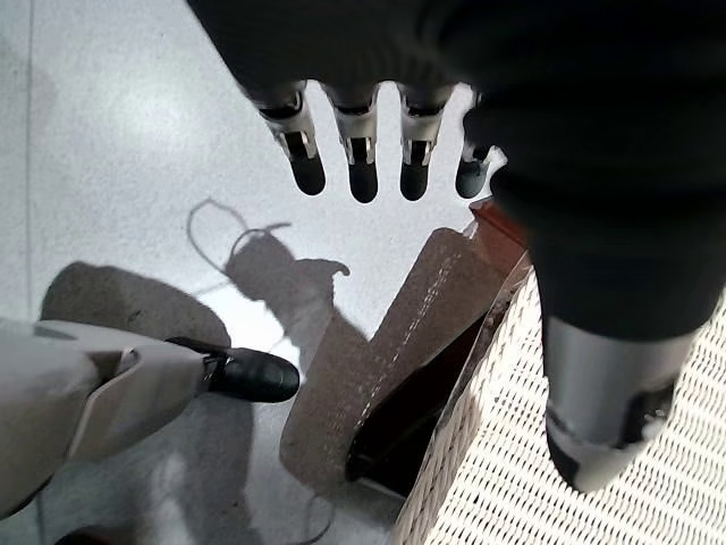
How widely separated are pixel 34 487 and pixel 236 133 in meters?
0.504

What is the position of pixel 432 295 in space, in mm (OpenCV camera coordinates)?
(100, 5, 573)

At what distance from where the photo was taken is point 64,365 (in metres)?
0.209

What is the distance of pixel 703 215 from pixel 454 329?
1.747 ft

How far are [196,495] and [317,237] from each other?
1.382 ft

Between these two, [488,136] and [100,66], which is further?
[100,66]

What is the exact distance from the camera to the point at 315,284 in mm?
559

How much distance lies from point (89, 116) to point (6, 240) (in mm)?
218

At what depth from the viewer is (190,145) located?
0.542m

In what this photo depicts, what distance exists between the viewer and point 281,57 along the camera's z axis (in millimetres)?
77

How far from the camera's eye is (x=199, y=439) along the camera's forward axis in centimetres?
52.7

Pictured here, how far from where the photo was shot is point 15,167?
20.47 inches

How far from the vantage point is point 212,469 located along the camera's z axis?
1.724 feet

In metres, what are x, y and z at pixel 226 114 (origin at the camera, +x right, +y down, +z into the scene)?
(-0.223, -0.275, 0.549)

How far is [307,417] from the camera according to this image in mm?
543

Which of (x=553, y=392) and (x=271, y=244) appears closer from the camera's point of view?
(x=553, y=392)

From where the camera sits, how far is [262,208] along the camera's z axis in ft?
1.812

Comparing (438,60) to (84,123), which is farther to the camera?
(84,123)

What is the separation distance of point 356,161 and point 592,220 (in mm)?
142

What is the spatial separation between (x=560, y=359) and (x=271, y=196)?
21.45 inches

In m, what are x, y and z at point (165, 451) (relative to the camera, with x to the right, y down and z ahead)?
(-0.300, 0.231, 0.520)
